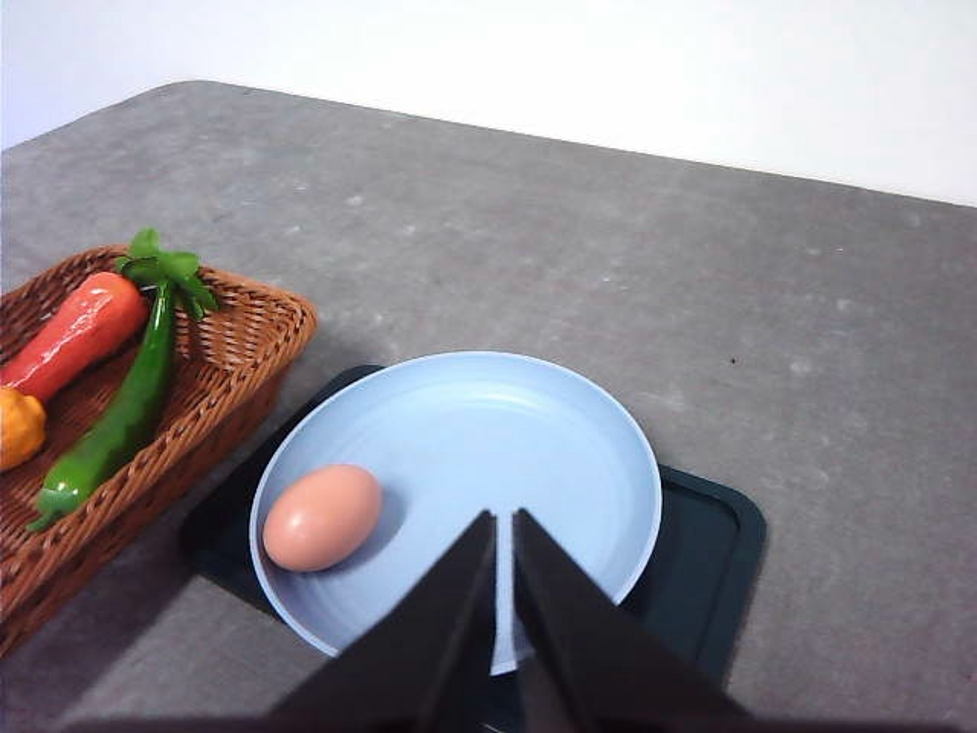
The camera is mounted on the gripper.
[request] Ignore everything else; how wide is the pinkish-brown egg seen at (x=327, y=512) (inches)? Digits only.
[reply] 2.2
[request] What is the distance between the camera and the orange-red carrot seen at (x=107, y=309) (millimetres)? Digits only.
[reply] 414
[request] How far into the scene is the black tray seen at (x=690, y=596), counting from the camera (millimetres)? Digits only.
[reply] 321
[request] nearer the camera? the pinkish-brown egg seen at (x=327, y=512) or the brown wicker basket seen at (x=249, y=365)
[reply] pinkish-brown egg
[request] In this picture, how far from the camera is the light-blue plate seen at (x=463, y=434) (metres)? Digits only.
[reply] 0.394
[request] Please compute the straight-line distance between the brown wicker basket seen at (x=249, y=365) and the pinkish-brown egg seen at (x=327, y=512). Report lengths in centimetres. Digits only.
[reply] 10.0
